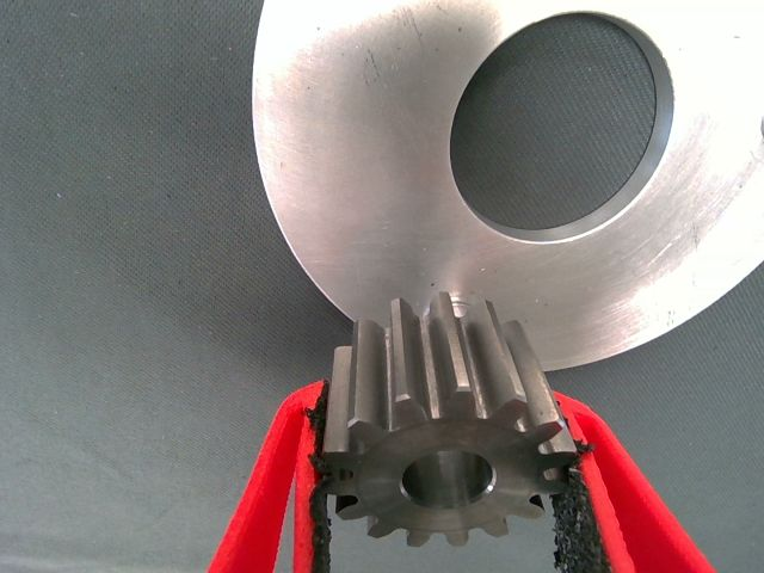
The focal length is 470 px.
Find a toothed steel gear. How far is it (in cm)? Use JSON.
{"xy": [447, 438], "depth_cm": 7.3}
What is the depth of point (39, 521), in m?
0.179
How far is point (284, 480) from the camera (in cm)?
7.2
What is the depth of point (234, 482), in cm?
17.1
